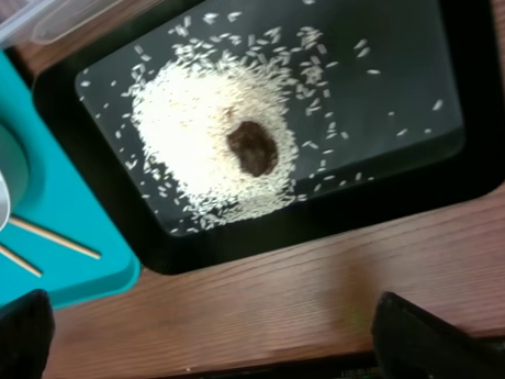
**Work out how far the gripper fingertips are from the black tray near (431, 171). A rough figure will do.**
Close to 0.23 m.

